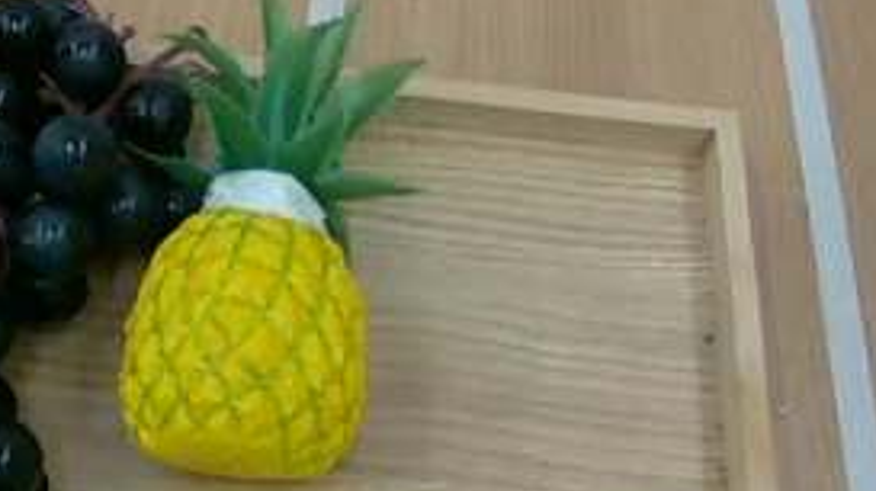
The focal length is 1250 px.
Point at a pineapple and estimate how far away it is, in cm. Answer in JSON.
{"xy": [242, 380], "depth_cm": 27.9}
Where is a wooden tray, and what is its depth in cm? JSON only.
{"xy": [569, 348], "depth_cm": 35.3}
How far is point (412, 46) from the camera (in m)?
0.41
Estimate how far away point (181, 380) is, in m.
0.28
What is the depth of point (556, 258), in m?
0.37
